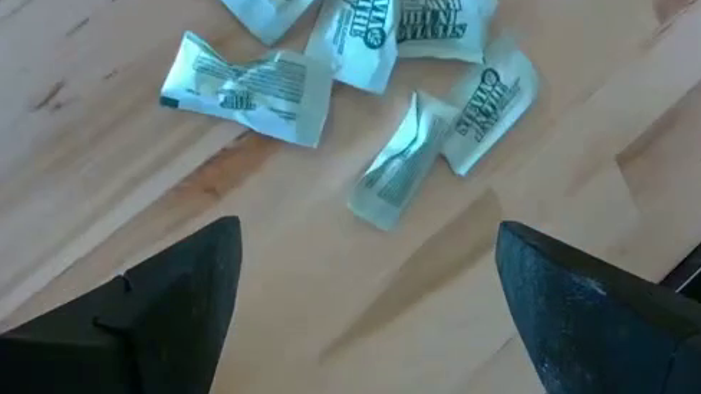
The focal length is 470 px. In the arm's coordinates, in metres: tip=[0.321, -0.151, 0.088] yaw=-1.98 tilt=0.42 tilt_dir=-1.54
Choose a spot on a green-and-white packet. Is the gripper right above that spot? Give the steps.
Green-and-white packet: at (395, 174)
Going straight down, the gripper lands at: (279, 176)
Error right in the image: about 0.050 m
Error up in the image: about -0.001 m
Image right, in the arm's axes = (cos(yaw), sin(yaw)) = (cos(-1.98), sin(-1.98)) = (-0.398, -0.917)
Image up, in the arm's axes = (-sin(yaw), cos(yaw)) = (0.917, -0.398)
Move = error right * image right + error up * image up = 0.050 * (-0.398, -0.917) + (-0.001) * (0.917, -0.398) = (-0.021, -0.045) m
Goal = tip + move = (0.321, -0.151) + (-0.021, -0.045) = (0.300, -0.196) m
Distance to move = sqrt((-0.021)^2 + (-0.045)^2) = 0.050 m
Lined up (within 0.02 m)? 0.050 >= 0.02, so no
